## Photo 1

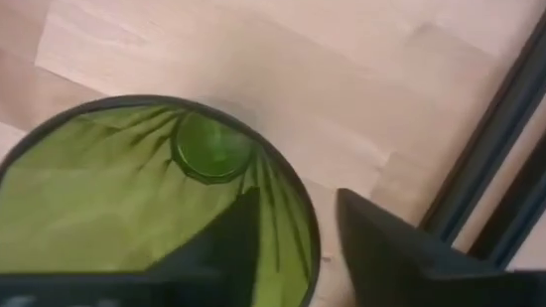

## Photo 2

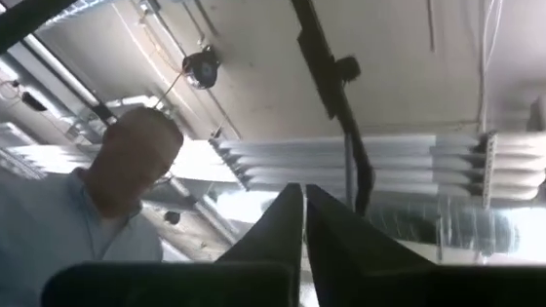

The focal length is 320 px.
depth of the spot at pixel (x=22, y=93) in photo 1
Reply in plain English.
Along the camera's viewing axis, the spot at pixel (x=22, y=93) in photo 1 is 21.3 centimeters out.
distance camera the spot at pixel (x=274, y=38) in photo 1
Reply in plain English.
From where the picture was taken, the spot at pixel (x=274, y=38) in photo 1 is about 21.0 centimeters away.
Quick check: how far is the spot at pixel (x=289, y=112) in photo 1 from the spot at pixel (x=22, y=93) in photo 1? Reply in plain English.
The distance of the spot at pixel (x=289, y=112) in photo 1 from the spot at pixel (x=22, y=93) in photo 1 is about 17.9 centimeters.
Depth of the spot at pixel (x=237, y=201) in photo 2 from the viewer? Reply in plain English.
The camera sees the spot at pixel (x=237, y=201) in photo 2 at a depth of 357.1 centimeters.
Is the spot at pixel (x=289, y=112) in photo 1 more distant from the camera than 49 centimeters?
No
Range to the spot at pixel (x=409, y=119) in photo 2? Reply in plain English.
The camera is separated from the spot at pixel (x=409, y=119) in photo 2 by 246.0 centimeters.
